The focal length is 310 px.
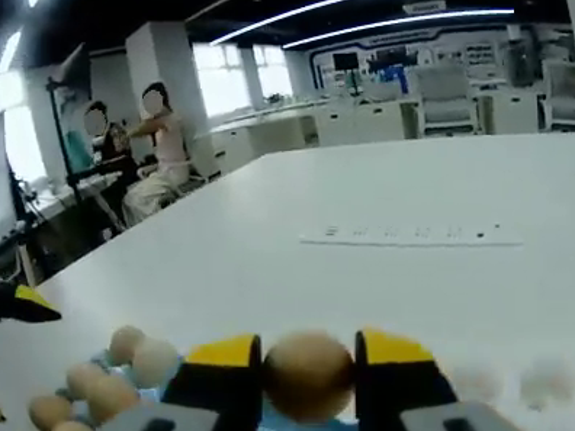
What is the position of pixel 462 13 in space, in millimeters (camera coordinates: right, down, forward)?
(3442, -3983, 4339)

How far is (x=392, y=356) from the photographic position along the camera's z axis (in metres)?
0.087

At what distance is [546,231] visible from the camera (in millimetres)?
274

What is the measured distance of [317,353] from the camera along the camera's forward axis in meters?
0.103

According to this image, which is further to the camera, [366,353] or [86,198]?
[86,198]

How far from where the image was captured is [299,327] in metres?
0.271

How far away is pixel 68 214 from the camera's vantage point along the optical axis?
1.740 m

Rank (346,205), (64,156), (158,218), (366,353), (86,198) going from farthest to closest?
(86,198) > (64,156) > (158,218) > (346,205) > (366,353)

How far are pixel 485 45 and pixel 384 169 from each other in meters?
6.305

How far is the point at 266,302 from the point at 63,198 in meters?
2.017

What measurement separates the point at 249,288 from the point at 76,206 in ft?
6.591

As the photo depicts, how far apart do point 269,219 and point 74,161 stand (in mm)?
1563

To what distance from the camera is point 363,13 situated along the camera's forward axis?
4980 millimetres

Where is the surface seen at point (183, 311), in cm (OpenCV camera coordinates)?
(-12.2, 11.3, 33.1)

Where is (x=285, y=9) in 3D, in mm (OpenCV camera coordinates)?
(-94, -3493, 4342)

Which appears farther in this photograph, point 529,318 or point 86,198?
point 86,198

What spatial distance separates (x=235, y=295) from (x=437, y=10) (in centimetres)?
648.6

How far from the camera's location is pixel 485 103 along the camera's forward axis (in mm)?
1969

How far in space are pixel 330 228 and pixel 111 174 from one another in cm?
209.7

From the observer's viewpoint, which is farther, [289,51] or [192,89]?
[289,51]

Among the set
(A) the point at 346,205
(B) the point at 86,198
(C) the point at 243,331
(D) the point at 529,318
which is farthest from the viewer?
(B) the point at 86,198

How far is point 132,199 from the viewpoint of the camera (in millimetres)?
1963

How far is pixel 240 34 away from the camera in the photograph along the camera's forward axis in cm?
508.0
